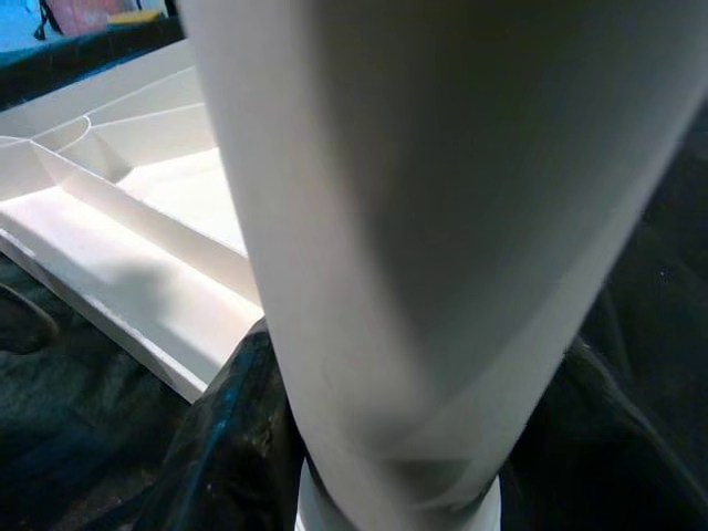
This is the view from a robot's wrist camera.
the spot at [259, 339] → the spot at [564, 375] length (cm): 4.6
the spot at [18, 513] to the spot at [497, 19] straight line (cm): 17.5
the spot at [259, 339] distance from viewpoint (cm): 7.2
the spot at [18, 513] distance from viewpoint (cm): 13.2
